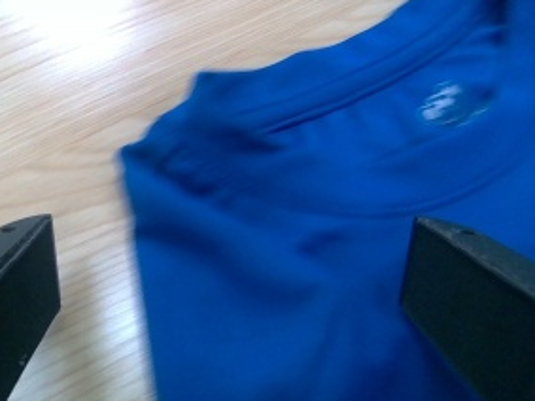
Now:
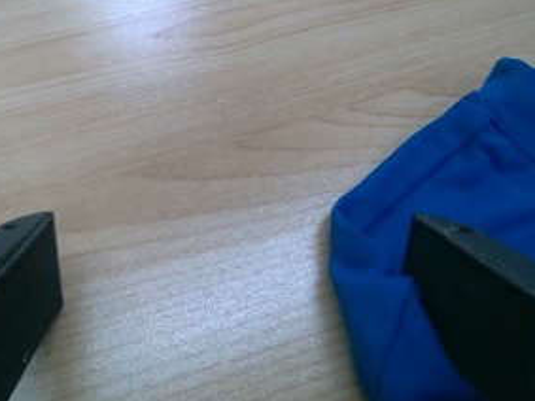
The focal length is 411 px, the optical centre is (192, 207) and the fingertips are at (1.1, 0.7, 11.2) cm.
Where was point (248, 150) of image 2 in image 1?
out of view
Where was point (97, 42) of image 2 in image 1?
out of view
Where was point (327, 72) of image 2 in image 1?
[50, 111]
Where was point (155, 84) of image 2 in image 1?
out of view
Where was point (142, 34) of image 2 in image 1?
out of view
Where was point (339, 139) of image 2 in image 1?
[51, 186]
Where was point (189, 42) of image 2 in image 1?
out of view
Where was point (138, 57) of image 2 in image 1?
out of view
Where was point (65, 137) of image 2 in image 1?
out of view
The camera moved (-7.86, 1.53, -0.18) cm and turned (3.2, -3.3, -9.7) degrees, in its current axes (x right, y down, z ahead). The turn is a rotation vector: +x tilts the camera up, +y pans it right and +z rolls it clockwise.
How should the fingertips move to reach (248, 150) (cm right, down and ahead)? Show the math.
In image 1: out of view, so can't triangulate
Depth ~ 12.2 cm
Right of the camera = (x - centre x) * depth / focal length = (248 - 192) * 12.2 / 411 = 1.7 cm
Down from the camera = (y - centre y) * depth / focal length = (150 - 207) * 12.2 / 411 = -1.7 cm
From the fingertips = (right, down, depth) - fingertips = (1.7, -1.7, 12.2) - (1.1, 0.7, 11.2) = (0.6, -2.4, 1.0) cm
Between the fingers? no
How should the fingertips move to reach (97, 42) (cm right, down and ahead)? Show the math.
In image 1: out of view, so can't triangulate
Depth ~ 14.5 cm
Right of the camera = (x - centre x) * depth / focal length = (97 - 192) * 14.5 / 411 = -3.4 cm
Down from the camera = (y - centre y) * depth / focal length = (42 - 207) * 14.5 / 411 = -5.8 cm
From the fingertips = (right, down, depth) - fingertips = (-3.4, -5.8, 14.5) - (1.1, 0.7, 11.2) = (-4.5, -6.5, 3.3) cm
Between the fingers? no
